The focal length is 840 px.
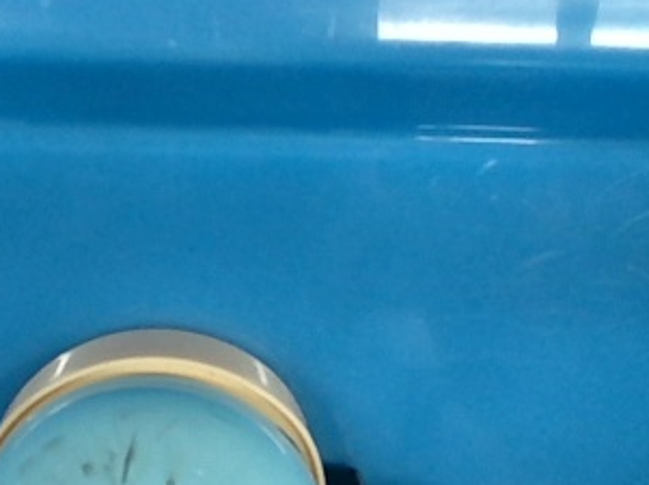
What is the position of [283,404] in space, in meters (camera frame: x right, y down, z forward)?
(-0.007, 0.027, 0.141)

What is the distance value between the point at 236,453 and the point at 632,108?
8.1 centimetres

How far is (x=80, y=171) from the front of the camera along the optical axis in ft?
0.461

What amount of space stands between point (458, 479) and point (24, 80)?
10.3 cm

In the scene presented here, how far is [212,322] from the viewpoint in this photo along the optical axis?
0.483 feet

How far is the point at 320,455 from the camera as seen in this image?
0.153m

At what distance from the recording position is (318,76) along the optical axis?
12.0 cm

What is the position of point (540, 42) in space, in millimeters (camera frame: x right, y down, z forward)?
(28, -27, 116)

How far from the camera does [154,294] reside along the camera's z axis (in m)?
0.145

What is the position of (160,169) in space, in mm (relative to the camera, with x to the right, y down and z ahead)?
(-29, -13, 142)

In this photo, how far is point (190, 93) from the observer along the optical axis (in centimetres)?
12.6

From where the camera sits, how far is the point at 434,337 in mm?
152

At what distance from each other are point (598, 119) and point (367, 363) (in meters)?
0.056

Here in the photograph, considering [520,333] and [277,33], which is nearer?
[277,33]

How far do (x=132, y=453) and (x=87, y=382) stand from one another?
0.019 m

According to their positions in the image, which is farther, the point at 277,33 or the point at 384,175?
the point at 384,175

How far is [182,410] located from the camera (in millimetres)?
123

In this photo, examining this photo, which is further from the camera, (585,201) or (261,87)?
(585,201)

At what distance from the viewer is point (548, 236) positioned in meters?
0.152

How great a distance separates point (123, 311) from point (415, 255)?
52mm

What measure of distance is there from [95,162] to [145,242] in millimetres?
16
